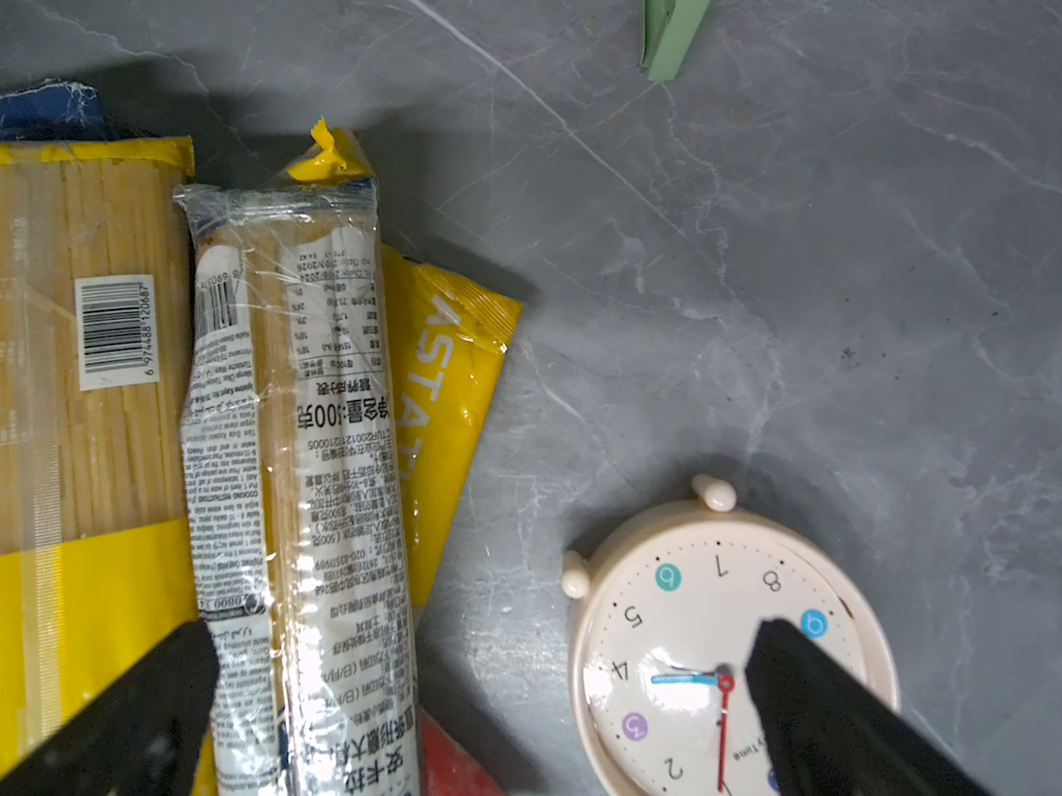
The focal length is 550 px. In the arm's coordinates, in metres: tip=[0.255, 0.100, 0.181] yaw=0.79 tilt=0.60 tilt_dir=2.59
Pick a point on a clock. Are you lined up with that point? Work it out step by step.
Clock: at (701, 570)
Going straight down, the gripper lands at: (525, 490)
Gap right in the picture ≈ 0.072 m
Gap up in the picture ≈ -0.024 m
Picture right, in the arm's axes = (cos(yaw), sin(yaw)) = (cos(0.79), sin(0.79)) = (0.704, 0.710)
Picture up, in the arm's axes = (-sin(yaw), cos(yaw)) = (-0.710, 0.704)
Move = gap right × picture right + gap up × picture up = 0.072 × (0.704, 0.710) + (-0.024) × (-0.710, 0.704) = (0.068, 0.034) m
New position = tip + move = (0.255, 0.100) + (0.068, 0.034) = (0.323, 0.134) m
Distance to move = √(0.068² + 0.034²) = 0.076 m
Lined up (within 0.02 m)? 0.076 ≥ 0.02, so no
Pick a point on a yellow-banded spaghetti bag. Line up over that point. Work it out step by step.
Yellow-banded spaghetti bag: at (62, 249)
Going straight down, the gripper lands at: (525, 490)
Gap right in the picture ≈ -0.159 m
Gap up in the picture ≈ 0.091 m
Picture right, in the arm's axes = (cos(yaw), sin(yaw)) = (cos(0.79), sin(0.79)) = (0.704, 0.710)
Picture up, in the arm's axes = (-sin(yaw), cos(yaw)) = (-0.710, 0.704)
Move = gap right × picture right + gap up × picture up = -0.159 × (0.704, 0.710) + 0.091 × (-0.710, 0.704) = (-0.177, -0.049) m
New position = tip + move = (0.255, 0.100) + (-0.177, -0.049) = (0.078, 0.051) m
Distance to move = √((-0.177)² + (-0.049)²) = 0.184 m
Lined up to begin with (within 0.02 m)? 0.184 ≥ 0.02, so no
